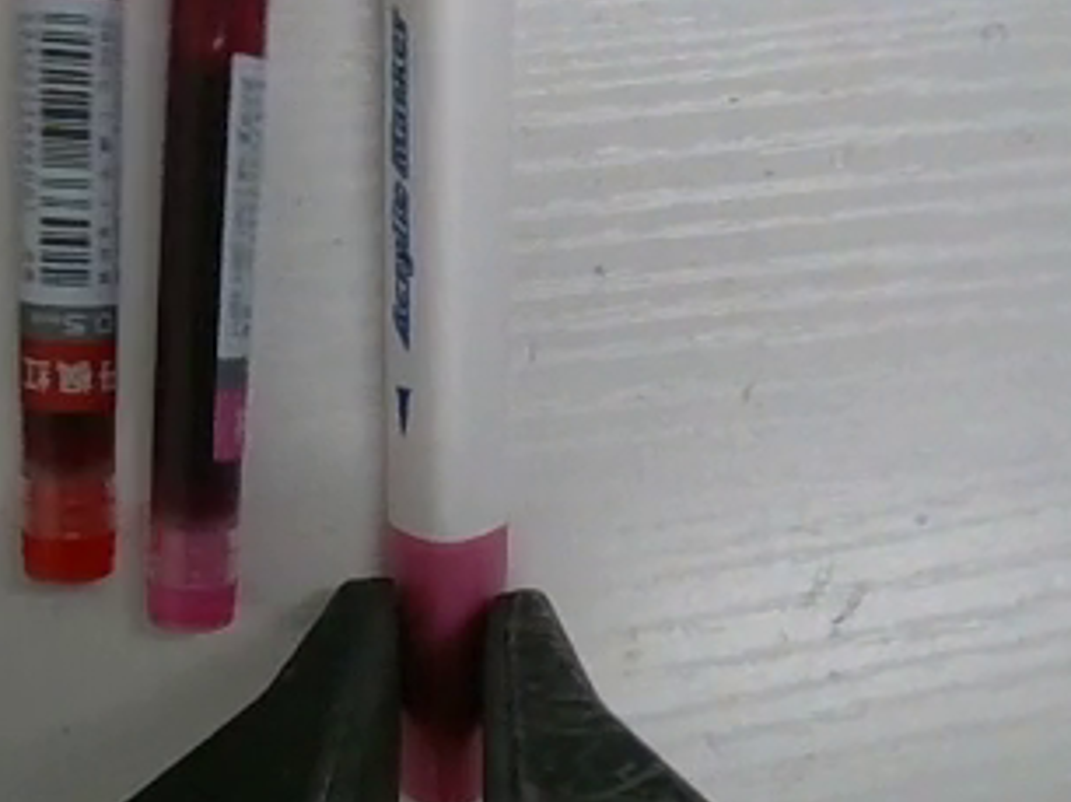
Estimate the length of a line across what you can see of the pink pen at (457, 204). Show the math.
Physical span ~ 1.2 cm
Edges: (390, 204), (509, 204)
Span in the image = 509 - 390 = 119 px
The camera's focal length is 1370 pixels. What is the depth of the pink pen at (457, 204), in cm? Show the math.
Depth = focal length * physical span / span in the image = 1370 * 1.2 / 119 = 13.8 cm
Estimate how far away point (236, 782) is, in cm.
9.0
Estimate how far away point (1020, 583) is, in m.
0.160
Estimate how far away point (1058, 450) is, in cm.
15.7
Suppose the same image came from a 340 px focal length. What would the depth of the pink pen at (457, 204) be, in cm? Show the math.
Depth = focal length * physical span / span in the image = 340 * 1.2 / 119 = 3.4 cm
